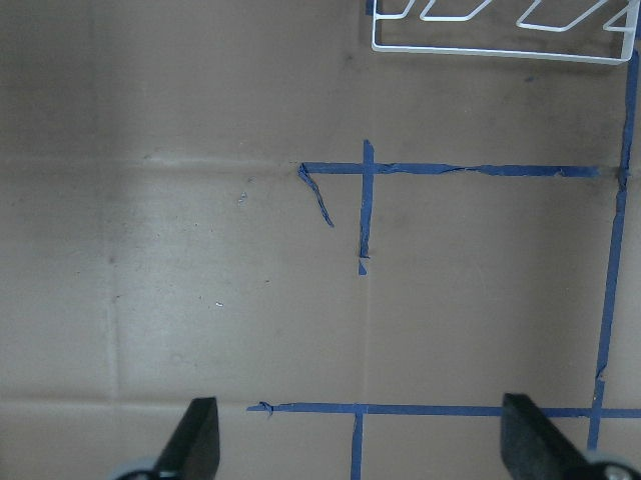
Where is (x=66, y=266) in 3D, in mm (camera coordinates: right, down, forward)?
(-249, 26, 453)

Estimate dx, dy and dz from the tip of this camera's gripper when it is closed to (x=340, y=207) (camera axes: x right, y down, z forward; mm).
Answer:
(5, -89, 281)

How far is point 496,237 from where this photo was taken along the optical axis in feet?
1.455

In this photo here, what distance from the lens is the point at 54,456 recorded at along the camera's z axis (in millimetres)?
485

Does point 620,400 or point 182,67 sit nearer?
point 182,67

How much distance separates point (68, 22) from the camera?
0.419m

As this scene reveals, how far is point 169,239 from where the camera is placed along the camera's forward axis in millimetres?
448

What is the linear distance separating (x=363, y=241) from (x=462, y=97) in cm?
16.0

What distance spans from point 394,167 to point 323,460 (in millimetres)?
307

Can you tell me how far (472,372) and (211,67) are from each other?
385 mm

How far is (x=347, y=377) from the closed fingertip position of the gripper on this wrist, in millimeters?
317

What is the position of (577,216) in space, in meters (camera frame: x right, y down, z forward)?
(0.241, -0.022, 0.440)

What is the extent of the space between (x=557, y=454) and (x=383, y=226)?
339mm

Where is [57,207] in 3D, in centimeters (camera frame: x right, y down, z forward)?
(-25.3, -3.1, 44.5)

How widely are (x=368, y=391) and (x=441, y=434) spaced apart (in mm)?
88

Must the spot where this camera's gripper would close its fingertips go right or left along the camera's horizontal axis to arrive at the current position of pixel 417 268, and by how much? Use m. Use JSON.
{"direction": "right", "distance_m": 0.079}

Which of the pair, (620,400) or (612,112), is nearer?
(612,112)

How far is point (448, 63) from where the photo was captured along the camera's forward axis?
1.380 feet

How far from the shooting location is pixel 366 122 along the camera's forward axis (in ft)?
1.409

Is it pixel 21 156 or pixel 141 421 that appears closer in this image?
pixel 21 156

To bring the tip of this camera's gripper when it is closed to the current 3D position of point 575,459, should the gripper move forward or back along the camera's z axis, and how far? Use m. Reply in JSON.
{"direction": "back", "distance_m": 0.050}

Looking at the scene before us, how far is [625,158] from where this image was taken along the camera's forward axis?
0.430 meters

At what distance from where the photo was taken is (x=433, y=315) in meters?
0.456

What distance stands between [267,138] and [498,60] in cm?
22.0

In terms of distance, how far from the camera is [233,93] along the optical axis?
1.401 ft
